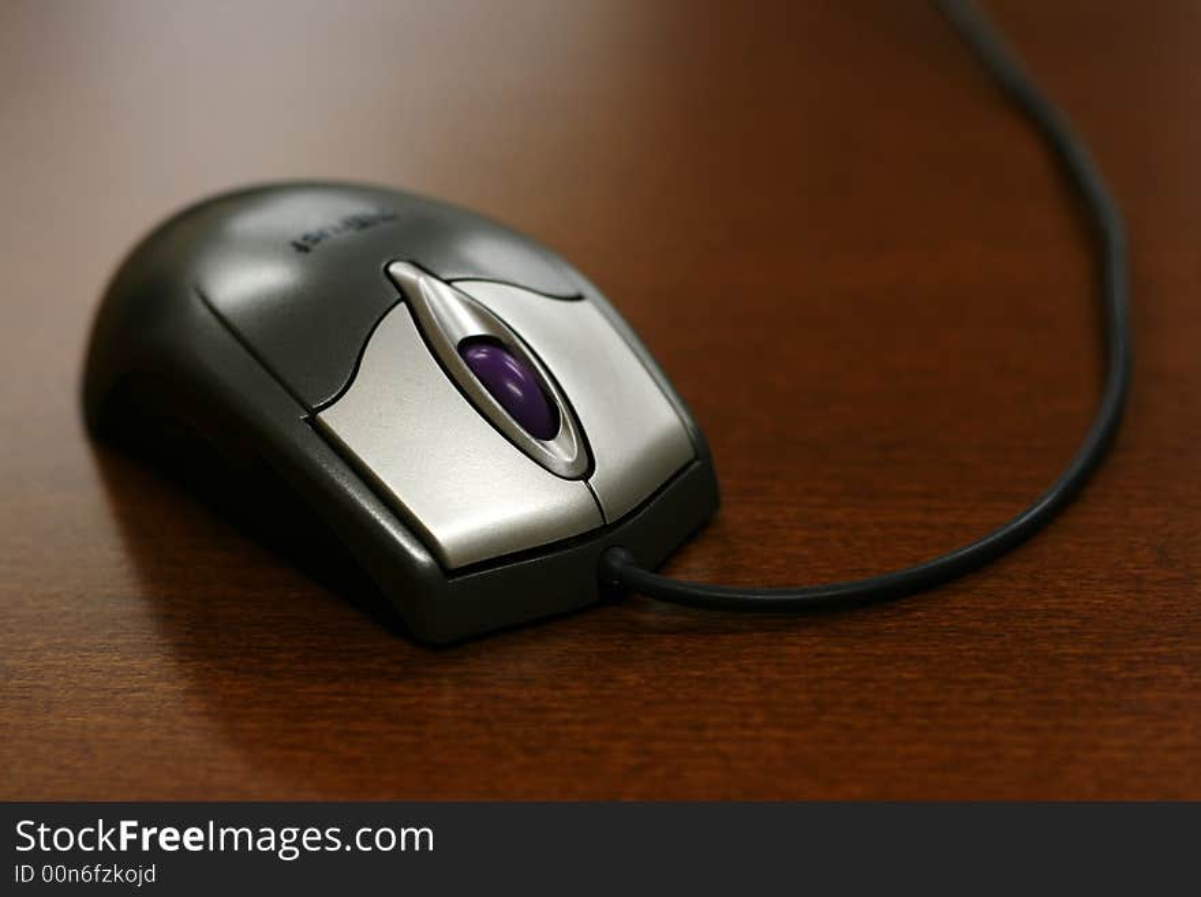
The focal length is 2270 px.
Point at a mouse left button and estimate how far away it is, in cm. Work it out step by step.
Location: (445, 456)
Opposite edges: (355, 377), (546, 544)
Span in pixels = sqrt((546 - 355)**2 + (544 - 377)**2) = 254 px
Real span ~ 3.7 cm
Distance from the camera = focal length * real span / span in pixels = 2270 * 3.7 / 254 = 33.1 cm
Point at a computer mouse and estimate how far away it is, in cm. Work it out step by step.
Location: (400, 396)
Opposite edges: (116, 276), (700, 522)
Span in pixels = sqrt((700 - 116)**2 + (522 - 276)**2) = 634 px
Real span ~ 9.7 cm
Distance from the camera = focal length * real span / span in pixels = 2270 * 9.7 / 634 = 34.7 cm
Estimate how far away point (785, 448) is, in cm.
38.3
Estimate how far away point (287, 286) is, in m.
0.357
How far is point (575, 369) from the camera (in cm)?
35.3
